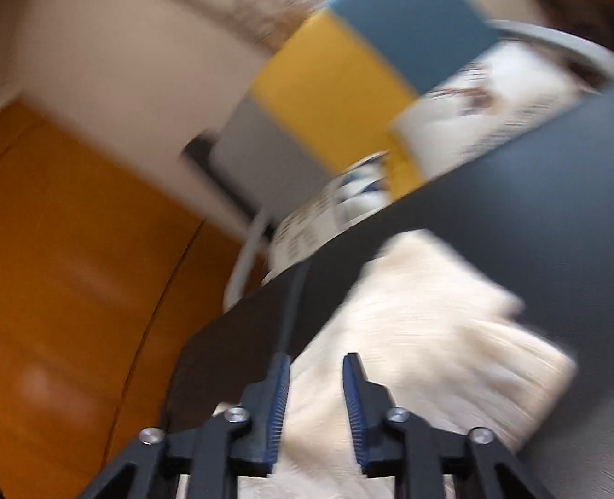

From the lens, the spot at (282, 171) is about 1066 mm away.
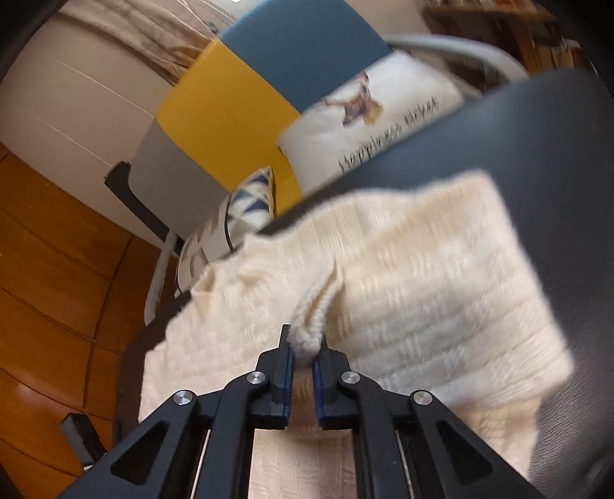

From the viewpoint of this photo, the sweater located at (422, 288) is 121 mm away.
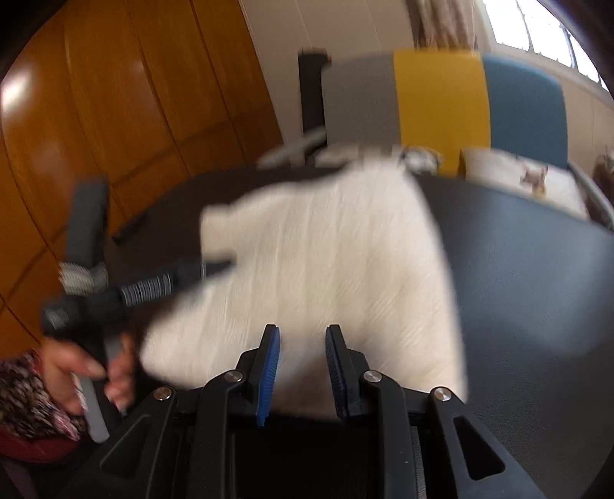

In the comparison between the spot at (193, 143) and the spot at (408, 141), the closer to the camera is the spot at (408, 141).
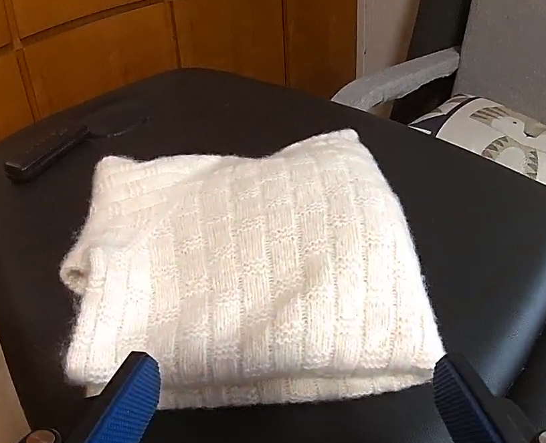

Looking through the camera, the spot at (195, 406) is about 207 mm away.
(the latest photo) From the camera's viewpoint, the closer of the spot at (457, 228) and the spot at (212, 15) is the spot at (457, 228).
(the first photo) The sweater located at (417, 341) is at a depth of 227 mm.
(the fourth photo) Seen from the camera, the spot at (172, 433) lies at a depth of 198 mm.
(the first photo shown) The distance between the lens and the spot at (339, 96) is 805 mm.
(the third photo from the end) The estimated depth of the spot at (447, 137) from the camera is 173 mm.
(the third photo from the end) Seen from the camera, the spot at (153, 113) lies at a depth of 766 mm.
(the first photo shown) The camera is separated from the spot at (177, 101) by 1192 mm.
